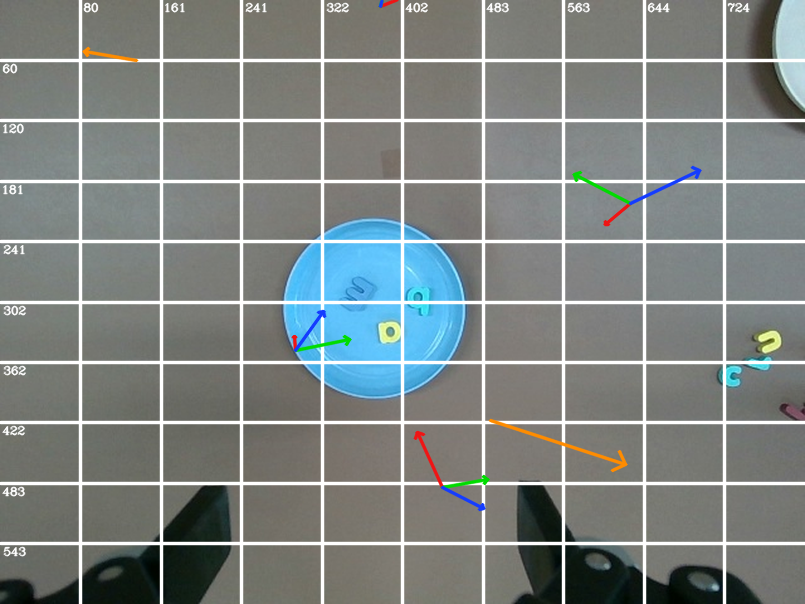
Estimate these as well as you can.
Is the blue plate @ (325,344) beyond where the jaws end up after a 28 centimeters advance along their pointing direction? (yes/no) Yes
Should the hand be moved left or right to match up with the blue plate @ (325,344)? Left
